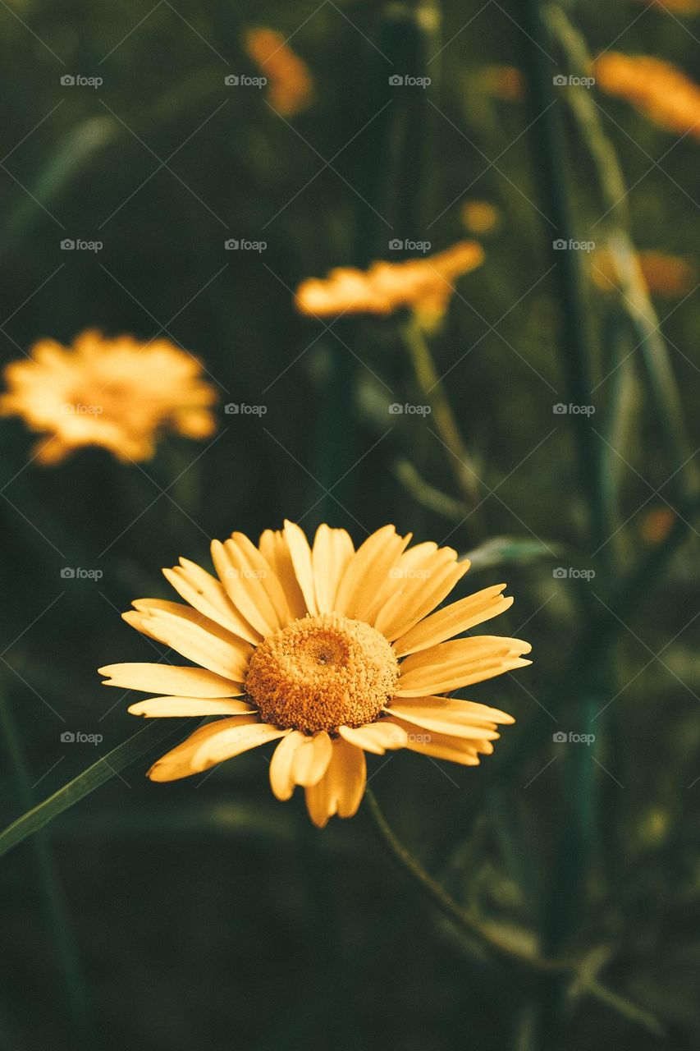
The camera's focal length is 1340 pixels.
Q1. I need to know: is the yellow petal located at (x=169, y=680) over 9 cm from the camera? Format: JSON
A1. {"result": true}

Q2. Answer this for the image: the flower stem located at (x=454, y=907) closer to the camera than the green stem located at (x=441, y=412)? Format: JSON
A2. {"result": true}

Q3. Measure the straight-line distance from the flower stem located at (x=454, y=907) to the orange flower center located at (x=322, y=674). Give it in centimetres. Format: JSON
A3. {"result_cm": 3.3}

